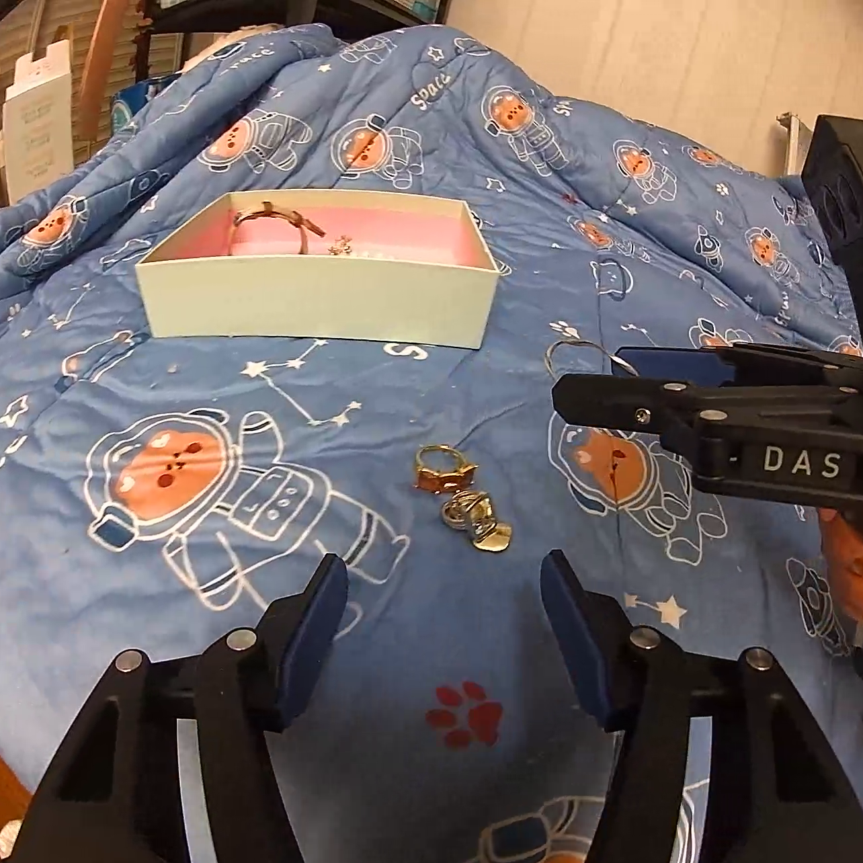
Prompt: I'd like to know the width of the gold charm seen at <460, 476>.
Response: 0.025 m

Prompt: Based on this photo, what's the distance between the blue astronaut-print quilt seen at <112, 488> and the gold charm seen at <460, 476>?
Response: 0.140 m

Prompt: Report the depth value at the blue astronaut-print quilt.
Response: 0.121 m

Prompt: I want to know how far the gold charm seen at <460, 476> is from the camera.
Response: 0.161 m

